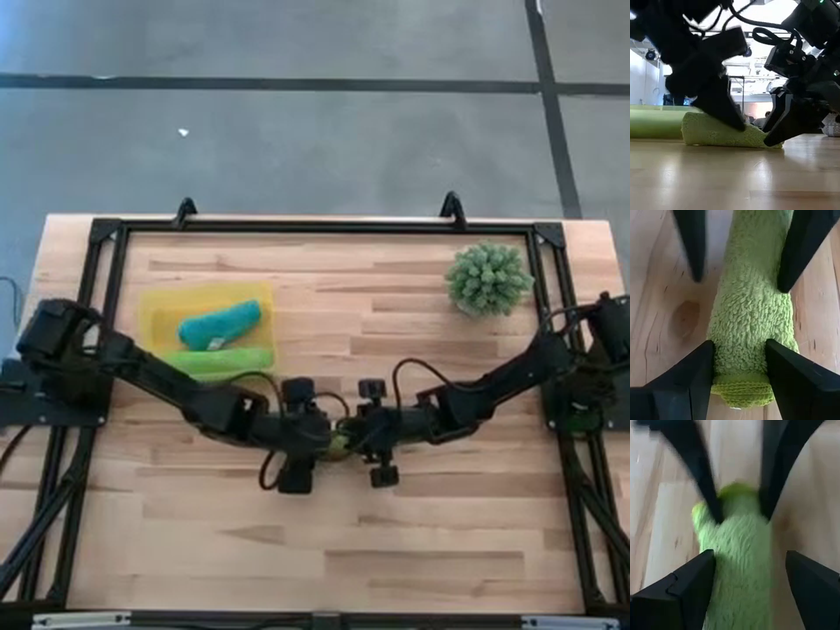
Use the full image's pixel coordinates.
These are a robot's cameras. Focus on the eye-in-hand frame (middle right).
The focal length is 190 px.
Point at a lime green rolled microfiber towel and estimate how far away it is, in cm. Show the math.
Position in the image: (750, 321)
Edges: (712, 310), (792, 307)
Size in the image = sqrt((792 - 712)**2 + (310 - 307)**2) = 80 px
Actual size ~ 4.6 cm
Depth = focal length * actual size / size in the image = 190 * 4.6 / 80 = 10.9 cm
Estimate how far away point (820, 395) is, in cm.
5.6
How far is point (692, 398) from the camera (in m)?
0.062
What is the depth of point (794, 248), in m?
0.095
